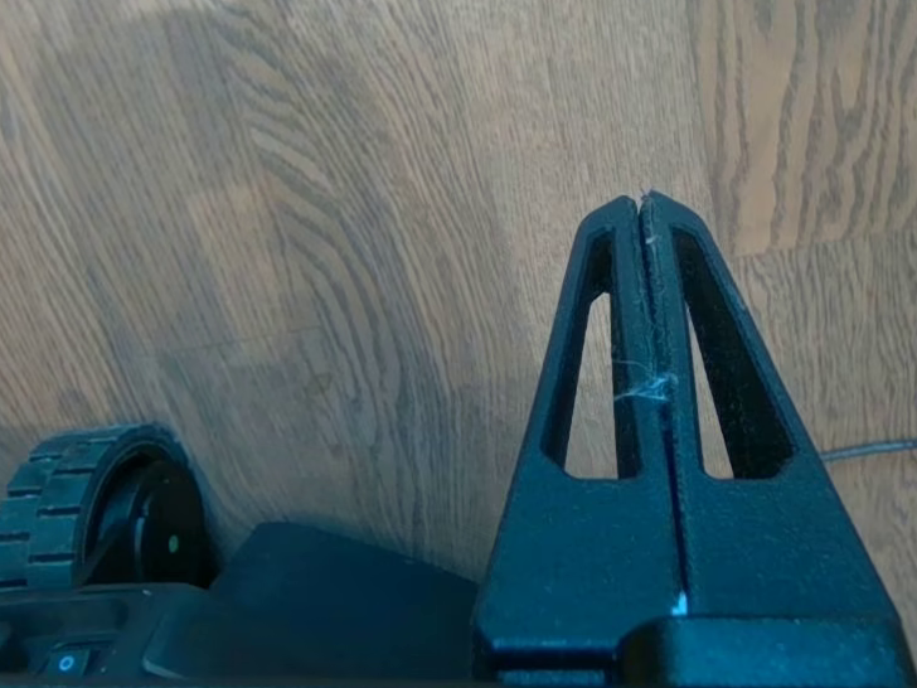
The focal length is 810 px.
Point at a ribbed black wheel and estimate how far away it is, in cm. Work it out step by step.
Pixel: (82, 464)
Edge pixels: (27, 462), (101, 531)
Apparent span = sqrt((101 - 27)^2 + (531 - 462)^2) = 101 px
Physical span ≈ 5.9 cm
Distance = focal length * physical span / apparent span = 810 * 5.9 / 101 = 47.3 cm
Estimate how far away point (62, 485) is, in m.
0.455
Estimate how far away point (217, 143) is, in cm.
46.1
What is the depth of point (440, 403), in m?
0.533
